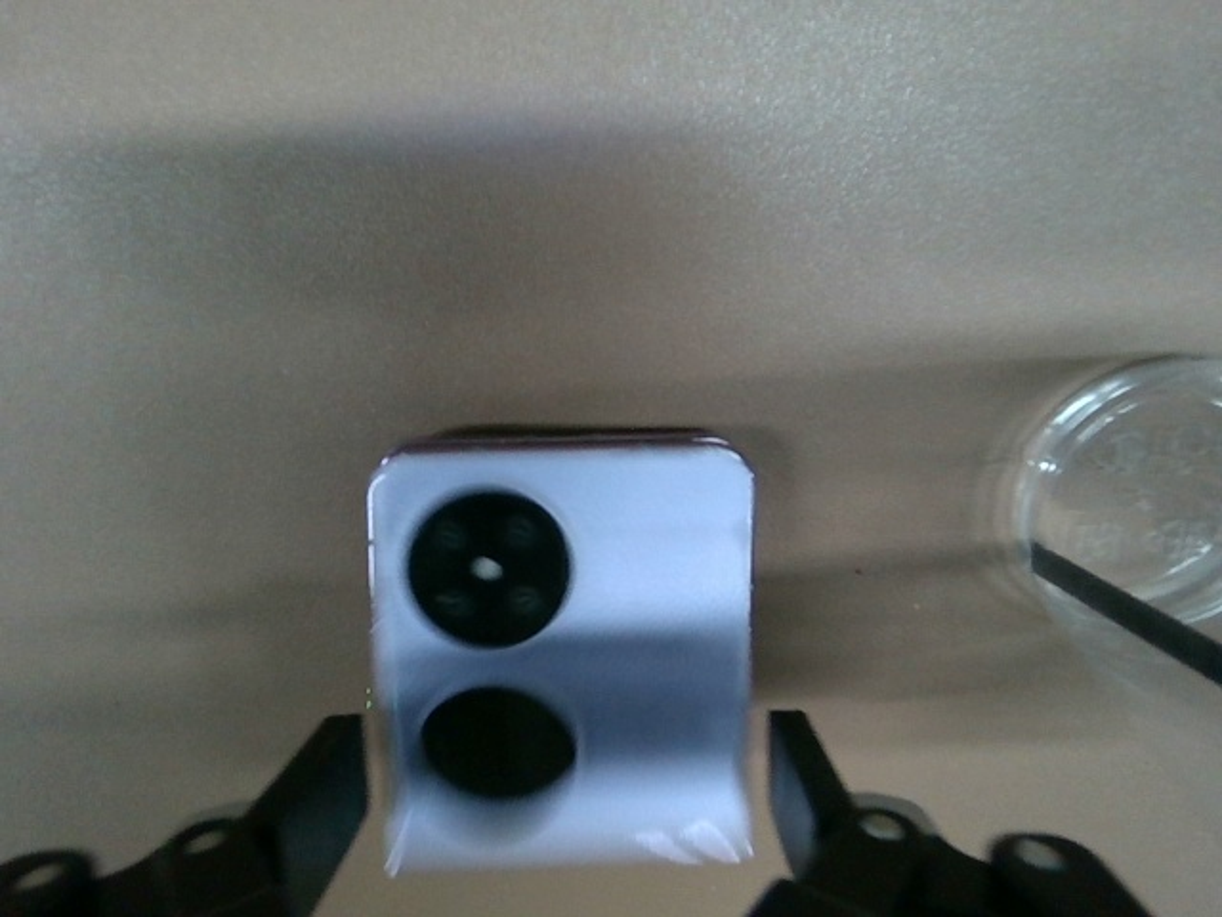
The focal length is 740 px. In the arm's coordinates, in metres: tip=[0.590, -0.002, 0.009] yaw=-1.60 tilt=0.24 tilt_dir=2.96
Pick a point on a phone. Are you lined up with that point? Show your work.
Phone: pixel (562, 648)
Spot straight below the gripper: (566, 730)
Offset right in the image ≈ 0.000 m
Offset up in the image ≈ 0.027 m
Image right, in the arm's axes = (cos(yaw), sin(yaw)) = (cos(-1.60), sin(-1.60)) = (-0.029, -1.000)
Image up, in the arm's axes = (-sin(yaw), cos(yaw)) = (1.000, -0.029)
Move = offset right × image right + offset up × image up = 0.000 × (-0.029, -1.000) + 0.027 × (1.000, -0.029) = (0.027, -0.001) m
Goal = tip + move = (0.590, -0.002) + (0.027, -0.001) = (0.617, -0.003) m
Length of the move = √(0.027² + (-0.001)²) = 0.027 m
Lined up (within 0.02 m)? 0.027 ≥ 0.02, so no
